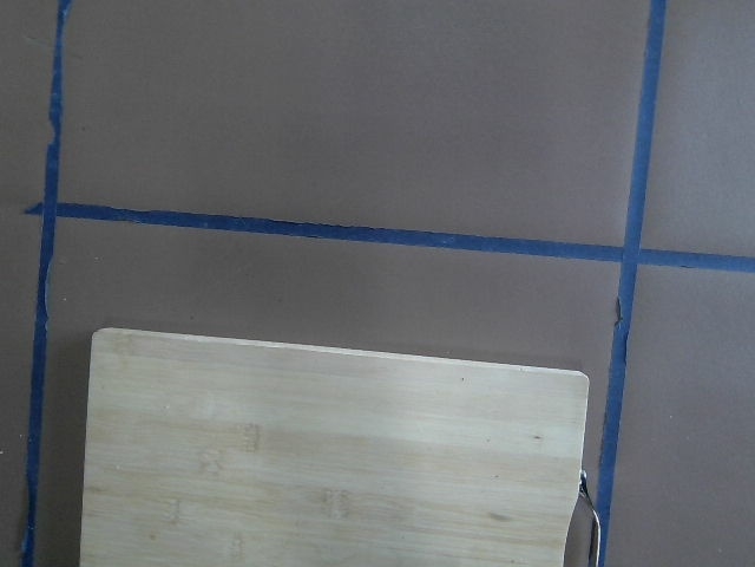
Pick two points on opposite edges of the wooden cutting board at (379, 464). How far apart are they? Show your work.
True size: about 33.0 cm
Endpoints: (87, 446), (578, 477)
Size in the image = sqrt((578 - 87)^2 + (477 - 446)^2) = 492 px
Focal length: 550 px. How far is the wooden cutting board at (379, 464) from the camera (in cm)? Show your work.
Depth = focal length * true size / size in the image = 550 * 33.0 / 492 = 36.9 cm
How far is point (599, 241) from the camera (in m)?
0.363
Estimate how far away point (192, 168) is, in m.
0.379
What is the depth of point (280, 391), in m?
0.365
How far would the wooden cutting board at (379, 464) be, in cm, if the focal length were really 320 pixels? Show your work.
Depth = focal length * true size / size in the image = 320 * 33.0 / 492 = 21.5 cm
